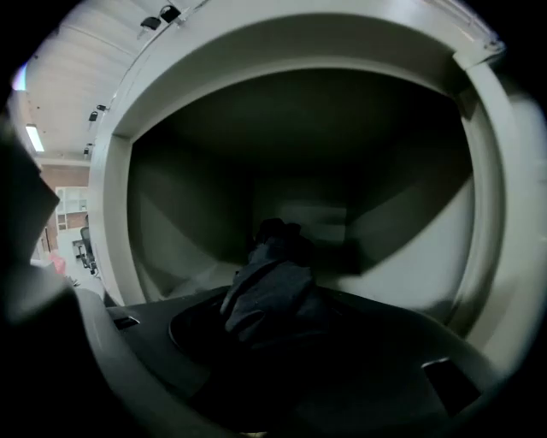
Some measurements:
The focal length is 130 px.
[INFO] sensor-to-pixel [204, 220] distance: 9.5 in
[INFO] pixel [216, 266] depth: 10.8 in
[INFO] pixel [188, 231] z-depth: 8.0 in
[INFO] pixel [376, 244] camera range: 7.4 in
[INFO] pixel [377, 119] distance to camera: 3.7 in
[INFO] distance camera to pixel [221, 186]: 11.1 in
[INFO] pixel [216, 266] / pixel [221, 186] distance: 7.2 in
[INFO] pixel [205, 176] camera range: 9.0 in
